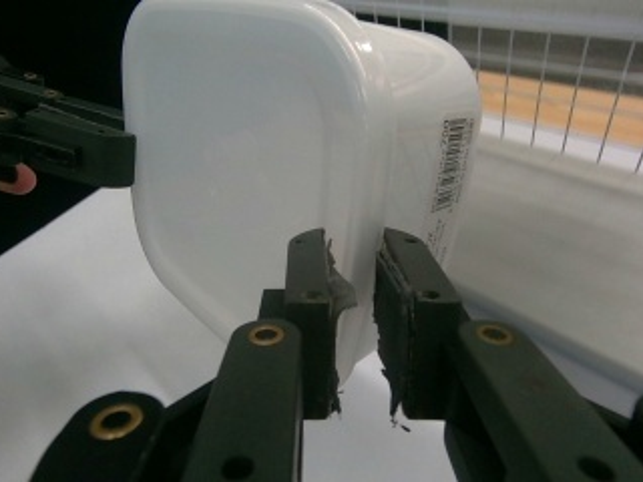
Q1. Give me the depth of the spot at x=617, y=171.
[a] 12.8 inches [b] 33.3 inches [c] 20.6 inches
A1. a

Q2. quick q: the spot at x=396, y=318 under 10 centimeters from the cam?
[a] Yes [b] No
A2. a

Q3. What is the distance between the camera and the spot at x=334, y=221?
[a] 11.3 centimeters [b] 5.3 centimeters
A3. a

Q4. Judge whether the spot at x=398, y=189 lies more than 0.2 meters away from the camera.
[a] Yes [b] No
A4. b

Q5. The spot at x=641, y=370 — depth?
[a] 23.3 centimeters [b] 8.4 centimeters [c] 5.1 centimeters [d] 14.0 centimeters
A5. a

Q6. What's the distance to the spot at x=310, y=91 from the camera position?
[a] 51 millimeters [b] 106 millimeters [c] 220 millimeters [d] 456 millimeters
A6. b

